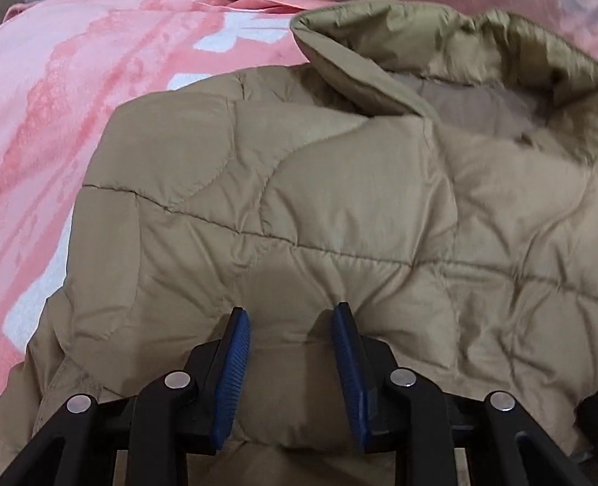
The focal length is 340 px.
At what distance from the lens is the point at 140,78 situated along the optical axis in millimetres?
263

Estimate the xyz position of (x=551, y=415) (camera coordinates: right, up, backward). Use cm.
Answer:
(9.5, -6.5, -8.7)

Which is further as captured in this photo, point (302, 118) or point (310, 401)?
point (302, 118)

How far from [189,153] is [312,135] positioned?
2.34 inches

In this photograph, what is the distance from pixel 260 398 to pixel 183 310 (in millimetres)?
45

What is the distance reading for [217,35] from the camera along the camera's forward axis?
298mm

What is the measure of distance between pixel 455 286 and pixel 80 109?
0.31 metres

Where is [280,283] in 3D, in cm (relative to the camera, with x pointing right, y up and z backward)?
(-0.7, -1.5, -12.4)

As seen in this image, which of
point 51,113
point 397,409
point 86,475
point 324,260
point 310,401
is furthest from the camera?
point 51,113

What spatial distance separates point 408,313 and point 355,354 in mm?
32

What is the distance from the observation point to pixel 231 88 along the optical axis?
0.704 ft

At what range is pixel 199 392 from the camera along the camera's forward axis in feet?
0.24

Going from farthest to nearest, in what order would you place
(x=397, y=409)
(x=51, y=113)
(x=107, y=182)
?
1. (x=51, y=113)
2. (x=107, y=182)
3. (x=397, y=409)

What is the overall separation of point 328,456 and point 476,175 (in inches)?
4.89

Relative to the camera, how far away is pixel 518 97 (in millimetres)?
218

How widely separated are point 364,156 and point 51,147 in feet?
0.87

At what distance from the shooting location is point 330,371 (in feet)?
0.35

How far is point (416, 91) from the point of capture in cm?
22.8

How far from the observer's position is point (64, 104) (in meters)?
0.23

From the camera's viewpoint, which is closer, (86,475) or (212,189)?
(86,475)

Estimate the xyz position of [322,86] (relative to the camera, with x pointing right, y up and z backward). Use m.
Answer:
(0.016, 0.106, -0.212)

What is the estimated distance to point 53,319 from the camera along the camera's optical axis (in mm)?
121

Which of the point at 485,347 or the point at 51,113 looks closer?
the point at 485,347
